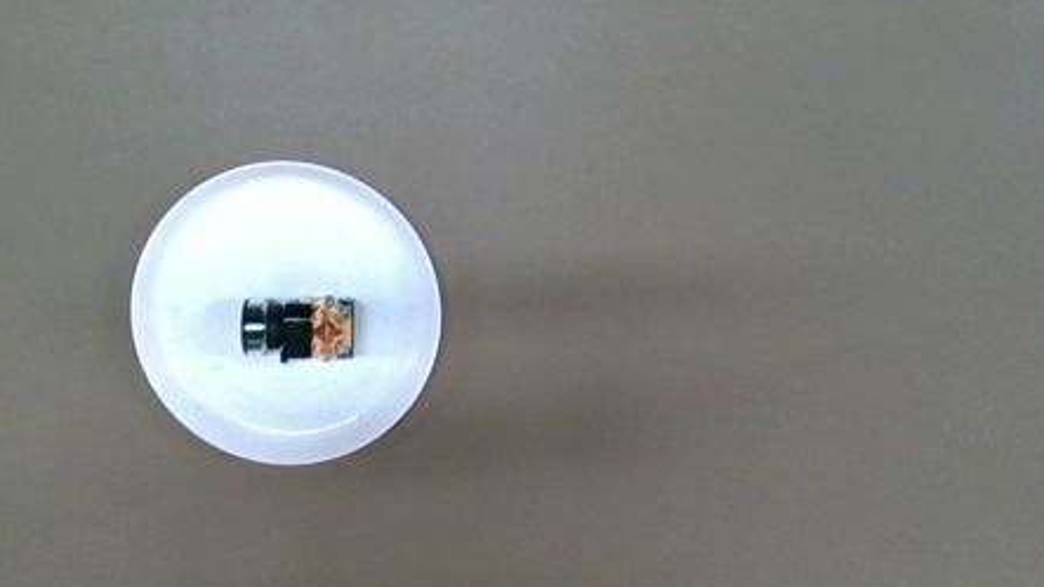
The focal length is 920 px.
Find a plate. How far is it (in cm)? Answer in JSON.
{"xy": [208, 364], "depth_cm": 56.1}
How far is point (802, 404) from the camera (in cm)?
58.2
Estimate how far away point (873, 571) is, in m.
0.605
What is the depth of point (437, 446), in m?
0.582
